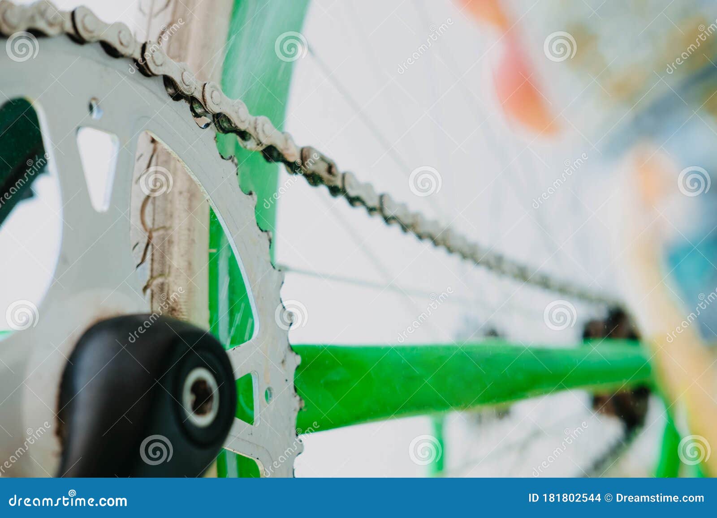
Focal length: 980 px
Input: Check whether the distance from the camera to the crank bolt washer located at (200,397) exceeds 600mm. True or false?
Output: false
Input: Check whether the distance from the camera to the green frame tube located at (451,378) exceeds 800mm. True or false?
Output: false
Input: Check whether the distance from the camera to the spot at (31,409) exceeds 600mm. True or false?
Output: false
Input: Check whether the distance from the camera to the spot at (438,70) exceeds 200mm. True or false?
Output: true
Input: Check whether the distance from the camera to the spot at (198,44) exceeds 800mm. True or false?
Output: false
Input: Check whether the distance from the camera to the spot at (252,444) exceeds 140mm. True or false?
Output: true
